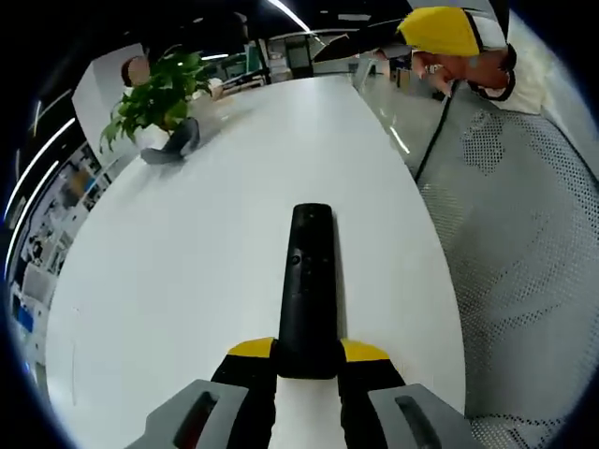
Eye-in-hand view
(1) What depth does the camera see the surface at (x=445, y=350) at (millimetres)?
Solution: 105 mm
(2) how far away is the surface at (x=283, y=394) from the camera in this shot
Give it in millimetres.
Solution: 107 mm
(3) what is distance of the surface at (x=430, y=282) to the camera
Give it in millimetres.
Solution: 139 mm
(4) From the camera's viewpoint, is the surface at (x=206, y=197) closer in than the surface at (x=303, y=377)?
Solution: No
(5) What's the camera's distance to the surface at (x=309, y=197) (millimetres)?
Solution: 218 mm
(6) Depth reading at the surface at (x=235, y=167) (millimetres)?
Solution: 292 mm
